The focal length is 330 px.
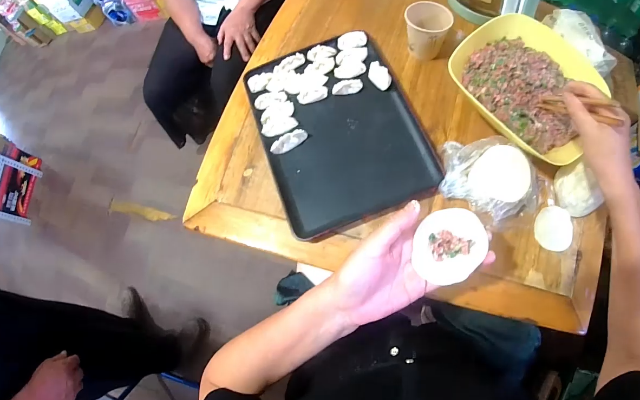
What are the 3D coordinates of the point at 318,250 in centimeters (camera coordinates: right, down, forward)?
(-0.2, 6.9, 45.9)

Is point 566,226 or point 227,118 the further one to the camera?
point 227,118

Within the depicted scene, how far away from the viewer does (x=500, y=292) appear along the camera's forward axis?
40.0 cm

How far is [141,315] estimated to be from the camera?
113.2 centimetres

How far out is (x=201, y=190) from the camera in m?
0.518

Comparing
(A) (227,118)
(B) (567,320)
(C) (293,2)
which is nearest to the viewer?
(B) (567,320)

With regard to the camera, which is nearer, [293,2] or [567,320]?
[567,320]

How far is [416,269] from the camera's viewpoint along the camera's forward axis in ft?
0.993

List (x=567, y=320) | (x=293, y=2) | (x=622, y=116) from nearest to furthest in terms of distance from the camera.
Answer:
(x=622, y=116)
(x=567, y=320)
(x=293, y=2)

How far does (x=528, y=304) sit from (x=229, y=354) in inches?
16.12

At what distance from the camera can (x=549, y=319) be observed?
37.7cm

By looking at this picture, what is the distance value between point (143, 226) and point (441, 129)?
124.7 centimetres

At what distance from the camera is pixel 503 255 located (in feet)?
1.361

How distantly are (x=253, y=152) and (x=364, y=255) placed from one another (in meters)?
0.301

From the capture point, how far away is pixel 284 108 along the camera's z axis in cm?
51.4

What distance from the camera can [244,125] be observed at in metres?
0.532

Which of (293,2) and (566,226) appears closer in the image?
(566,226)

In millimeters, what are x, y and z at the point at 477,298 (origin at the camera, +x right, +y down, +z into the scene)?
(213, 131, 401)

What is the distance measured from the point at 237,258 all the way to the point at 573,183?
3.442 ft

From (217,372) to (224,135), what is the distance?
0.364 m

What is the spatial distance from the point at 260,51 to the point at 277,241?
1.182 feet

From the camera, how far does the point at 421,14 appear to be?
1.625 ft

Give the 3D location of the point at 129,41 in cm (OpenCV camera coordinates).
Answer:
(-137.7, -116.0, 188.9)
